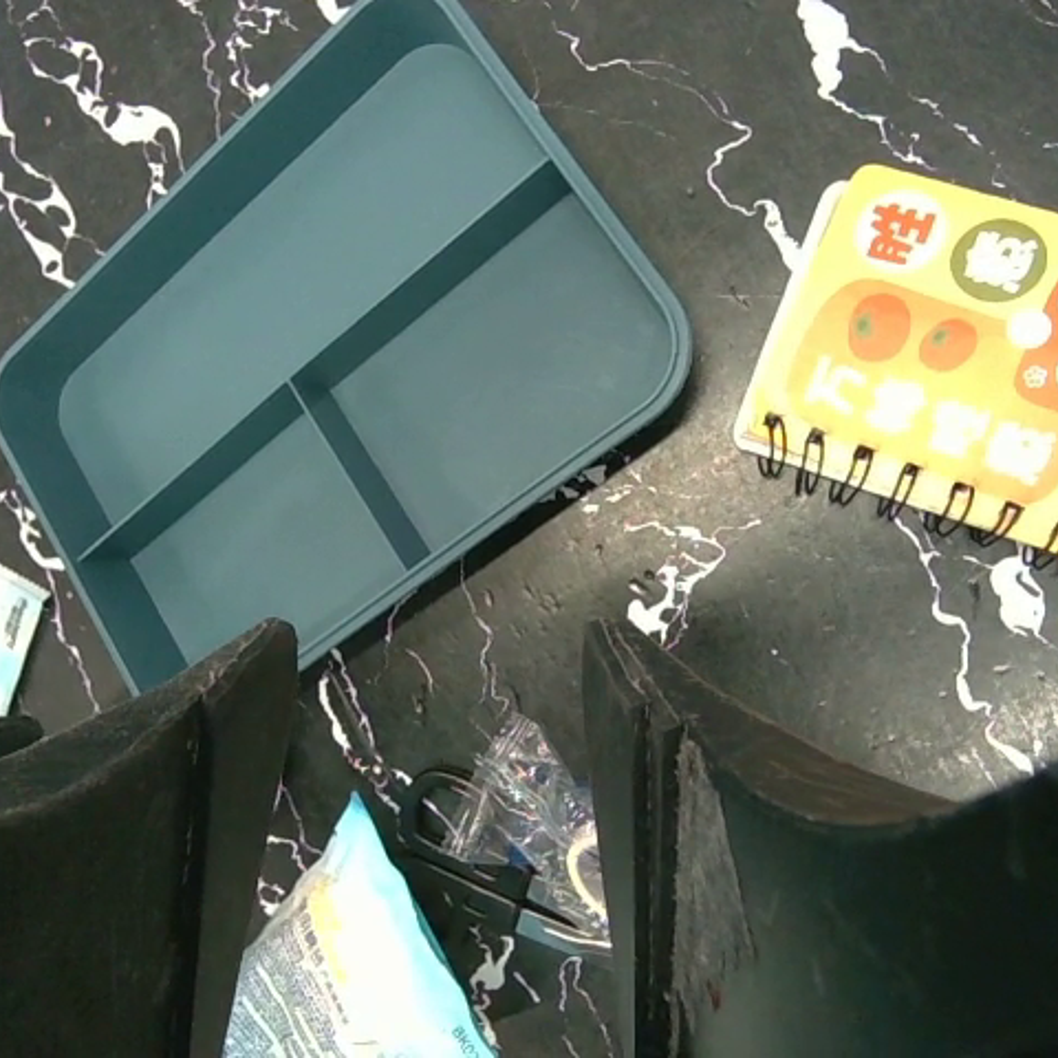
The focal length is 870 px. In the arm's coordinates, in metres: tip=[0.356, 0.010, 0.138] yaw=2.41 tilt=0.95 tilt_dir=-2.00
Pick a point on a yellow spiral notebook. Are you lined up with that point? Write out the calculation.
Yellow spiral notebook: at (975, 362)
Where the gripper would land if it went straight down: (601, 595)
Offset right in the image ≈ 0.100 m
Offset up in the image ≈ 0.062 m
Image right, in the arm's axes = (cos(yaw), sin(yaw)) = (cos(2.41), sin(2.41)) = (-0.744, 0.668)
Image up, in the arm's axes = (-sin(yaw), cos(yaw)) = (-0.668, -0.744)
Move = offset right * image right + offset up * image up = 0.100 * (-0.744, 0.668) + 0.062 * (-0.668, -0.744) = (-0.116, 0.021) m
Target = tip + move = (0.356, 0.010) + (-0.116, 0.021) = (0.240, 0.031) m
Distance to move = sqrt((-0.116)^2 + 0.021^2) = 0.118 m
Lined up (within 0.02 m)? 0.118 >= 0.02, so no
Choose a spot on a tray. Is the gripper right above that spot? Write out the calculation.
Tray: at (382, 320)
Where the gripper would land if it went straight down: (601, 595)
Offset right in the image ≈ -0.068 m
Offset up in the image ≈ 0.088 m
Image right, in the arm's axes = (cos(yaw), sin(yaw)) = (cos(2.41), sin(2.41)) = (-0.744, 0.668)
Image up, in the arm's axes = (-sin(yaw), cos(yaw)) = (-0.668, -0.744)
Move = offset right * image right + offset up * image up = -0.068 * (-0.744, 0.668) + 0.088 * (-0.668, -0.744) = (-0.008, -0.111) m
Target = tip + move = (0.356, 0.010) + (-0.008, -0.111) = (0.348, -0.101) m
Distance to move = sqrt((-0.008)^2 + (-0.111)^2) = 0.111 m
Lined up (within 0.02 m)? 0.111 >= 0.02, so no
